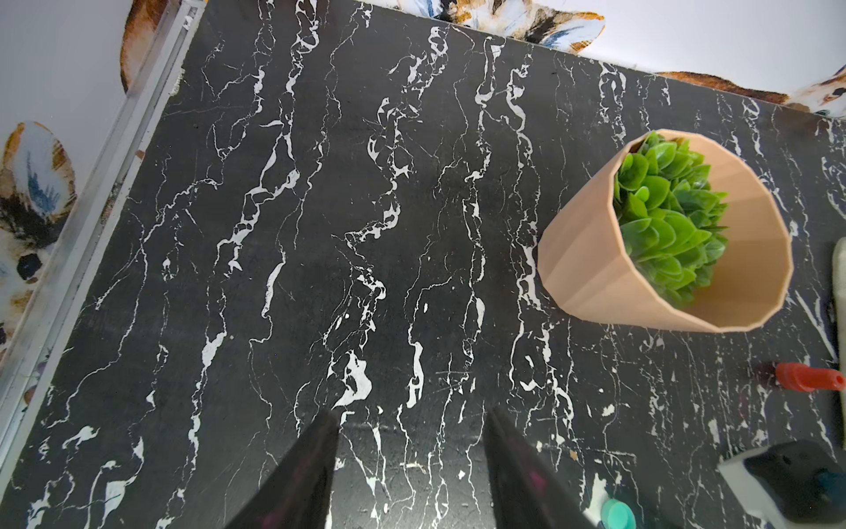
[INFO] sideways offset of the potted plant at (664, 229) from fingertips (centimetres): right: 15.9
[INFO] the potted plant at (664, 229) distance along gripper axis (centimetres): 11.2
